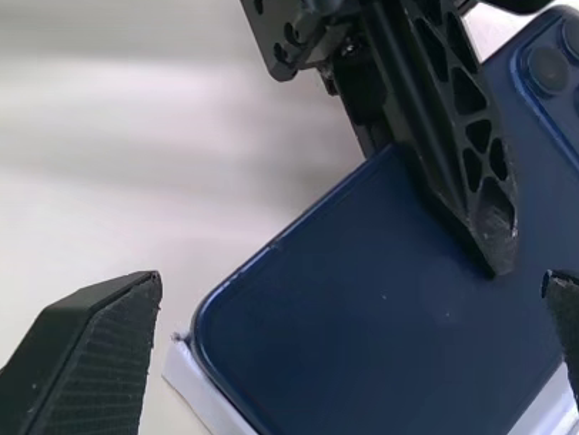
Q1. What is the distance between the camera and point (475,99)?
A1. approx. 13.5 cm

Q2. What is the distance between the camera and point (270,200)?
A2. approx. 17.8 cm

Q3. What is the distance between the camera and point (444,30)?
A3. approx. 13.2 cm

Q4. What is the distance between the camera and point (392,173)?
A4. approx. 13.7 cm

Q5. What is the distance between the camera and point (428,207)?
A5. approx. 13.7 cm

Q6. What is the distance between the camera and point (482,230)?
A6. approx. 13.4 cm

